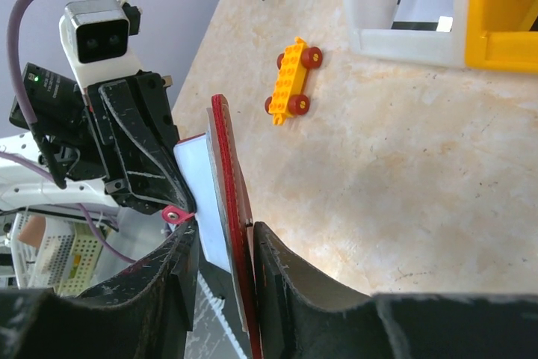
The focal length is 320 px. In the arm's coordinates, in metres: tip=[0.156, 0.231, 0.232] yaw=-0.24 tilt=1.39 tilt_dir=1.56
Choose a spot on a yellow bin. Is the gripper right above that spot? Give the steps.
Yellow bin: pixel (506, 48)
Spot straight below the gripper: (422, 270)
Gap right in the image ≈ 0.108 m
Gap up in the image ≈ 0.141 m
Image right, in the arm's axes = (cos(yaw), sin(yaw)) = (cos(-0.24), sin(-0.24)) = (0.971, -0.238)
Image up, in the arm's axes = (-sin(yaw), cos(yaw)) = (0.238, 0.971)
Move = gap right × image right + gap up × image up = 0.108 × (0.971, -0.238) + 0.141 × (0.238, 0.971) = (0.138, 0.111) m
Target = tip + move = (0.156, 0.231) + (0.138, 0.111) = (0.294, 0.342) m
Length of the move = √(0.138² + 0.111²) = 0.177 m
Lined up (within 0.02 m)? 0.177 ≥ 0.02, so no
